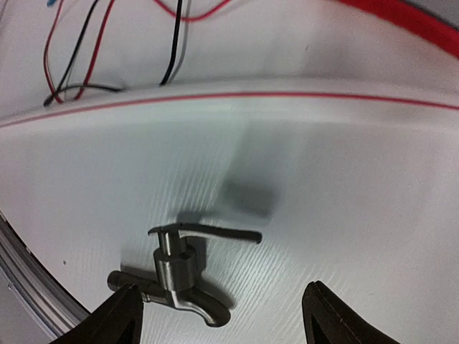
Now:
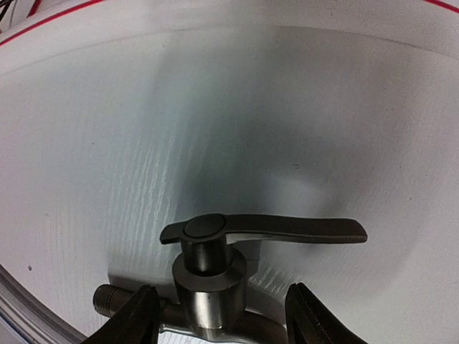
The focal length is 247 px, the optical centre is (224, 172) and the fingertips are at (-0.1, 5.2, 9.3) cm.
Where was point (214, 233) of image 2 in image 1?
[173, 229]
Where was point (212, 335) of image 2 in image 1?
[177, 301]
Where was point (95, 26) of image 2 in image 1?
[122, 117]
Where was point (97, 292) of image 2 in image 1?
[110, 273]
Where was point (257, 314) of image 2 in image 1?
[209, 295]
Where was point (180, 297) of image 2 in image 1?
[157, 273]
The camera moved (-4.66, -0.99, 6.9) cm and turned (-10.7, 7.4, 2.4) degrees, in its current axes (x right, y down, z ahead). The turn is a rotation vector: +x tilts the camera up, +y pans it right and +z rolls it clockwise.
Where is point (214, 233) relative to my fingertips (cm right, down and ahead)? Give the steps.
Match in image 1: (173, 229)
Lens distortion: small
Without the rotation = (173, 229) rotated by (10.7, -7.4, -2.4) degrees = (142, 186)
Shift in x = 142 - 214 = -72 px
Pixels from centre = 142 - 224 = -82 px
Depth = (focal length * move right - pixels from centre * move ahead) / shift = (247 * (-4.66) - (-82) * 6.9) / (-72) = (-1151.02 - (-565.8)) / (-72) = -585.22 / (-72) = 8.1 cm
Right of the camera = (x - centre x) * depth / focal length = (214 - 224) * 8.1 / 247 = -0.3 cm
Down from the camera = (y - centre y) * depth / focal length = (233 - 172) * 8.1 / 247 = 2.0 cm
From the fingertips = (right, down, depth) - fingertips = (-0.3, 2.0, 8.1) - (-0.1, 5.2, 9.3) = (-0.2, -3.2, -1.2) cm
Between the fingers? no
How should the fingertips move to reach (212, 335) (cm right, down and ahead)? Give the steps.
Match in image 1: (177, 301)
Lens distortion: significant, but it mostly cancels in the depth
Without the rotation = (177, 301) rotated by (10.7, -7.4, -2.4) degrees = (152, 252)
Shift in y = 252 - 335 = -83 px
Pixels from centre = 252 - 172 = 80 px
Depth = (focal length * move down - pixels from centre * move ahead) / shift = (247 * (-0.99) - 80 * 6.9) / (-83) = (-244.53 - 552) / (-83) = -796.53 / (-83) = 9.6 cm
Right of the camera: about -0.5 cm
Down from the camera: about 7.4 cm
From the fingertips = (right, down, depth) - fingertips = (-0.5, 7.4, 9.6) - (-0.1, 5.2, 9.3) = (-0.4, 2.2, 0.3) cm
Between the fingers? no
